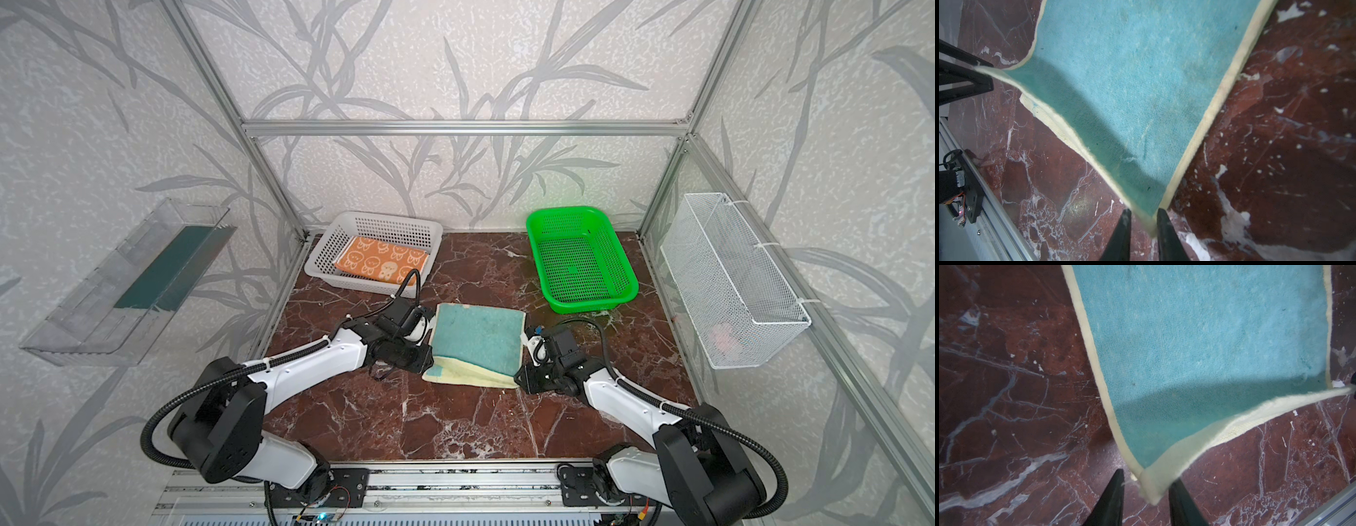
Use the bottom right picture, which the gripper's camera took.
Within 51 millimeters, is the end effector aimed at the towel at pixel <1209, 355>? no
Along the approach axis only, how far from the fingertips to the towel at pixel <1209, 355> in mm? Ignoring sideways offset, the towel at pixel <1209, 355> is ahead of the fingertips along the tool axis by 78 millimeters.
